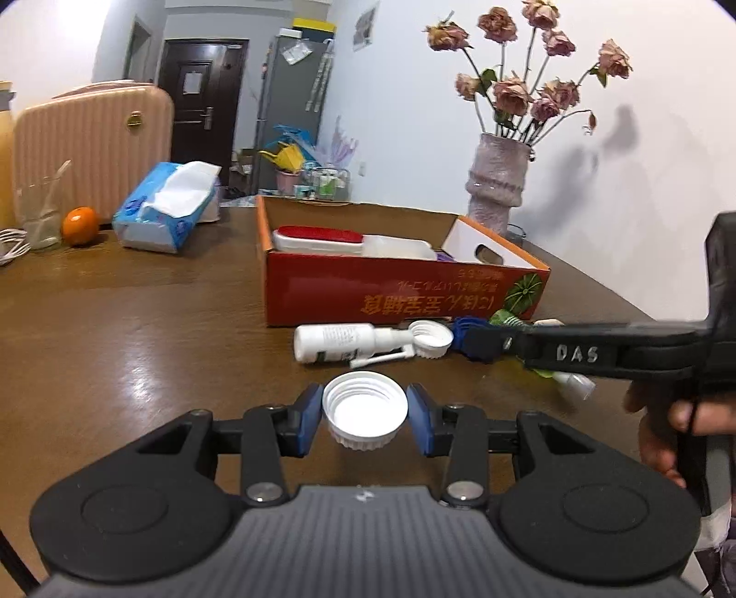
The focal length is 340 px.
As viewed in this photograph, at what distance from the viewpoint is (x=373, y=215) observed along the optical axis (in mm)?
508

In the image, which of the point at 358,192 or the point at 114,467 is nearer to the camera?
the point at 114,467

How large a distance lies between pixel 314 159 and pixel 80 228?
222.1 cm

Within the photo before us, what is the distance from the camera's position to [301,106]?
2.64 metres

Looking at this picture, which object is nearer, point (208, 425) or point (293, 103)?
point (208, 425)

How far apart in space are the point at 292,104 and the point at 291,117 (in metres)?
0.13

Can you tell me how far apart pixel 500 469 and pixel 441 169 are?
1266mm

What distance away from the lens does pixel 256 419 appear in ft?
0.30

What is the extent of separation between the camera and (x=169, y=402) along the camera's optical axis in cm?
19.7

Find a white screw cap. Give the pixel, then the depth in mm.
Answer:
(365, 410), 145 mm

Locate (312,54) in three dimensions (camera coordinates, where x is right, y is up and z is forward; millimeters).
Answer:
(-481, 2227, 2410)

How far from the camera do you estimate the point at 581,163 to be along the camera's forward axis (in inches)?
26.49

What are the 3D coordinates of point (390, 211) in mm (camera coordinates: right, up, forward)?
(36, 147, 514)

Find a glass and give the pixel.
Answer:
[39, 212]

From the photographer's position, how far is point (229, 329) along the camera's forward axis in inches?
11.21

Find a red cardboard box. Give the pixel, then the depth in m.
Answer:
[396, 299], 0.321 m

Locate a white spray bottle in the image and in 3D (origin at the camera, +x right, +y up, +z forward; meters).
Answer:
[336,343], at (-0.022, -0.027, 0.254)

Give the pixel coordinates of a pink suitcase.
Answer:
(92, 143)

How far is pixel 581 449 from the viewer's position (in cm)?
7.2

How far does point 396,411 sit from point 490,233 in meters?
0.41

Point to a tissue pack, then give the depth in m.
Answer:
(168, 207), 0.371 m

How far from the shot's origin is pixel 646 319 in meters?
0.52
